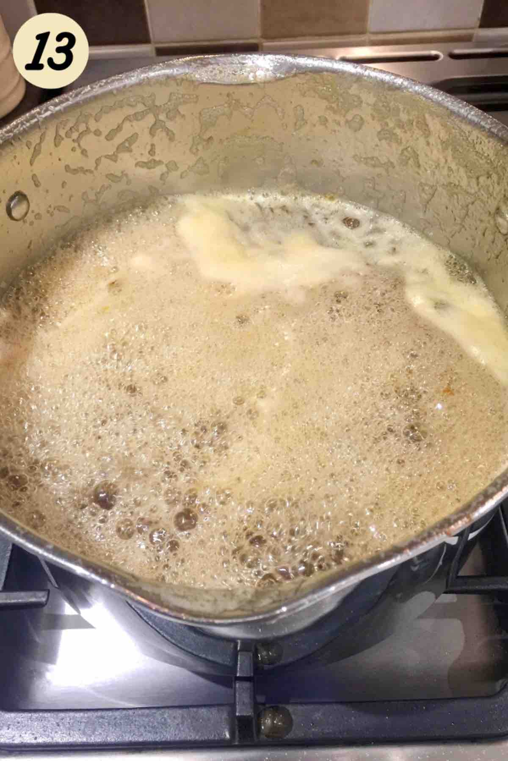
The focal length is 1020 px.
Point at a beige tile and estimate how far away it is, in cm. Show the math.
Position in the image: (422, 37)
Edge pixels: (368, 39), (472, 35)
Apparent size = √((472 − 368)² + (39 − 35)²) = 104 px
True size ≈ 9.8 cm
Depth = focal length × true size ÷ apparent size = 1020 × 9.8 ÷ 104 = 96.1 cm
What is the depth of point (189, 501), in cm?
76.7
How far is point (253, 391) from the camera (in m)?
0.821
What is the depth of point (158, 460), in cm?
79.1
